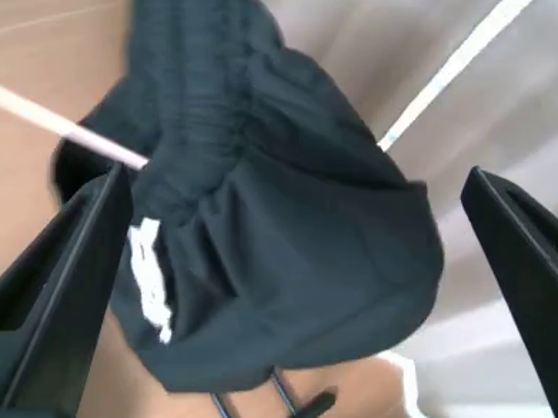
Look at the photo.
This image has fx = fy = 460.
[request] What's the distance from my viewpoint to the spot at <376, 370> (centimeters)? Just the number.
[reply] 132.2
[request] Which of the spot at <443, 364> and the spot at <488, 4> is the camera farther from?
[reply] spot at <443, 364>
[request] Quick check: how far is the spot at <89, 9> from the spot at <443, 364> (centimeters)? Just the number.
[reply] 153.9
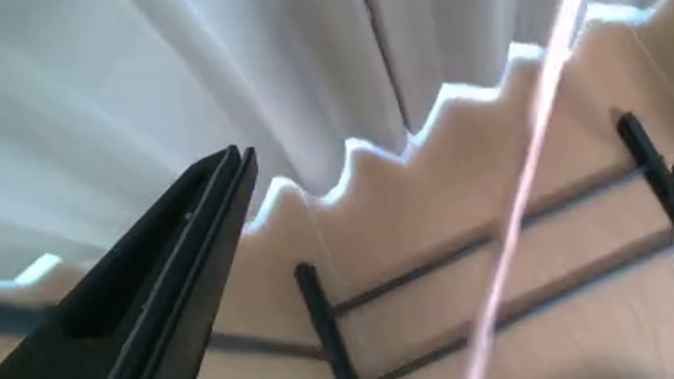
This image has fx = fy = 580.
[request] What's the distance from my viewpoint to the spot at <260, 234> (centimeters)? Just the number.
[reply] 126.6
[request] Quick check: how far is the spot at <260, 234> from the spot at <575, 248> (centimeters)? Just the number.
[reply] 65.7
